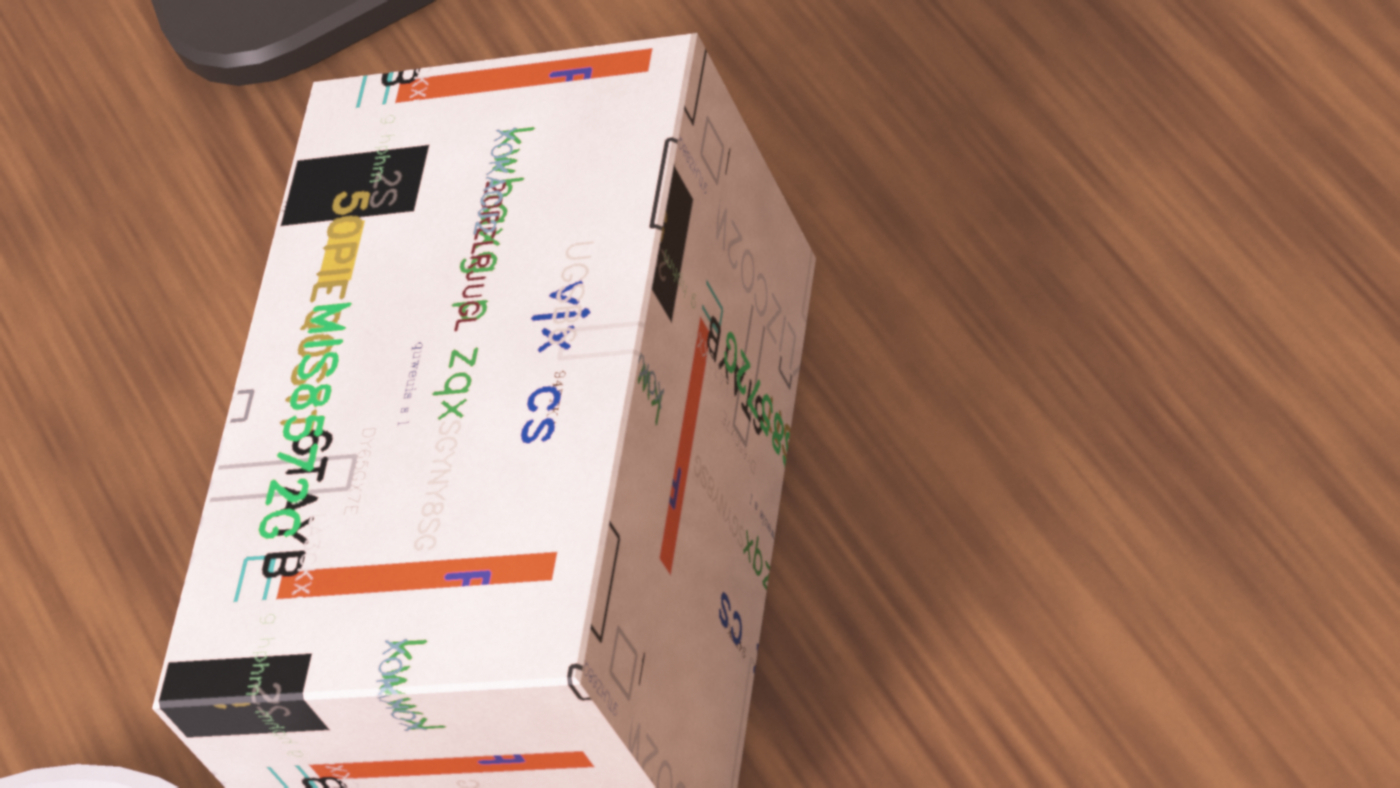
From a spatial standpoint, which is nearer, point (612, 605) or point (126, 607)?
point (612, 605)

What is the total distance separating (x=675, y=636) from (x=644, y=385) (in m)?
0.042

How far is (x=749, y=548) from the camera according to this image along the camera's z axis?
0.603m

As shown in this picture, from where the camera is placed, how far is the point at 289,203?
0.609m

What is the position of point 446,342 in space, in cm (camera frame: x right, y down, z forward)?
(-4.2, -0.9, 57.7)

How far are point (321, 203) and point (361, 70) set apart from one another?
0.400 feet

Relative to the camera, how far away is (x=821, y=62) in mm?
679

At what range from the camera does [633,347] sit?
56.2 centimetres

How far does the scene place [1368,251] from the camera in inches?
23.91

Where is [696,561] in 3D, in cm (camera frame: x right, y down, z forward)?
(-0.1, 2.8, 57.8)

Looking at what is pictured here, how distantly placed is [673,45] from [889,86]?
0.267ft

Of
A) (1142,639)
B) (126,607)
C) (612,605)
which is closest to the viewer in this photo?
(612,605)

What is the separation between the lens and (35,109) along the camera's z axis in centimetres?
75.2

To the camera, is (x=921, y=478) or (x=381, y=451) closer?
(x=381, y=451)

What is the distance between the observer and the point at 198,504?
668 millimetres

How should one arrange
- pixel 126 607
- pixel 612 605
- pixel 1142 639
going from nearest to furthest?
pixel 612 605
pixel 1142 639
pixel 126 607

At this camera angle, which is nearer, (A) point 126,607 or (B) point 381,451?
(B) point 381,451

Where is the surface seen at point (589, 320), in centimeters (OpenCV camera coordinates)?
(-1.8, -1.2, 56.9)

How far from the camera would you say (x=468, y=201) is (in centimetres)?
59.4

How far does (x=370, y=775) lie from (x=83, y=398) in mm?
162

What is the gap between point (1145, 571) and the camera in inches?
23.04

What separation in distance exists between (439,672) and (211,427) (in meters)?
0.156
